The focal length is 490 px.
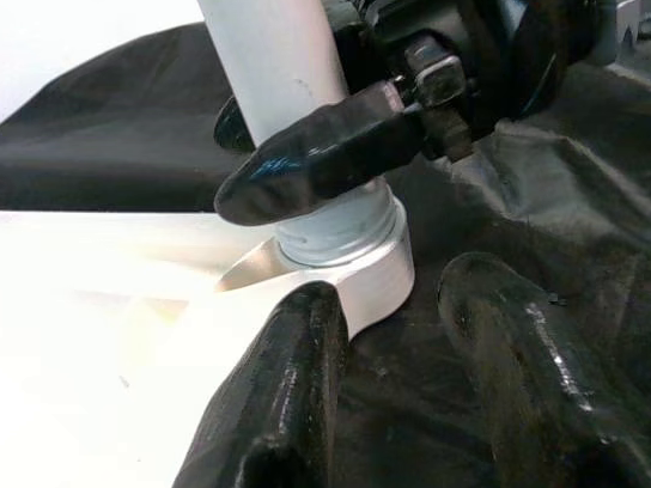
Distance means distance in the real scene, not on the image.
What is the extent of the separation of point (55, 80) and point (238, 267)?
0.43 m

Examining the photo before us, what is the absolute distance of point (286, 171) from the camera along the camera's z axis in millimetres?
141

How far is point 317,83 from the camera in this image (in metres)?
0.15

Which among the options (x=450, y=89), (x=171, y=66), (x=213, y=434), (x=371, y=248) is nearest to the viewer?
(x=213, y=434)

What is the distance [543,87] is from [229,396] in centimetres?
12.1

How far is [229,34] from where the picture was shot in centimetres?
14.1

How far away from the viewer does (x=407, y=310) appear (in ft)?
0.66

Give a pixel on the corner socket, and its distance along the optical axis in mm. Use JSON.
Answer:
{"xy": [347, 263], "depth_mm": 180}

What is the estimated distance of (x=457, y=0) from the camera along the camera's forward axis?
0.13 meters

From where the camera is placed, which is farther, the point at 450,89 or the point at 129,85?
the point at 129,85

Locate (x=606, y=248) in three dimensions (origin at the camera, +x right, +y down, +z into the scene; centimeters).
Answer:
(11.2, 0.2, 18.7)

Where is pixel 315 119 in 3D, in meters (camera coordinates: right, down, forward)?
(-0.003, -0.037, 0.143)

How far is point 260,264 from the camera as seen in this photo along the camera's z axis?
0.20 metres

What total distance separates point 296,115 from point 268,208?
0.03 metres

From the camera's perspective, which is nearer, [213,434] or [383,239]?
[213,434]

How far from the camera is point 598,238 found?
0.19 meters

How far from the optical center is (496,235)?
0.21m

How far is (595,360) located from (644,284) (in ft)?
0.45
